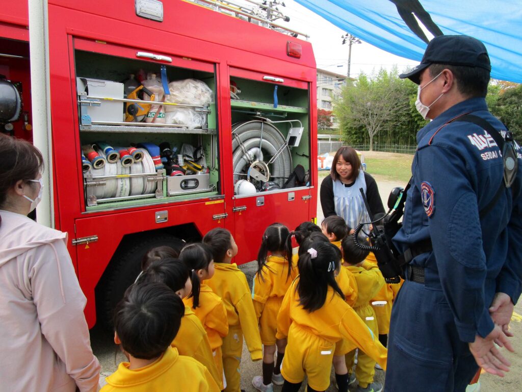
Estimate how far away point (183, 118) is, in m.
3.221
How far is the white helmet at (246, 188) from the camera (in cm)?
378.3
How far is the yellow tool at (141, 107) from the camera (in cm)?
301.8
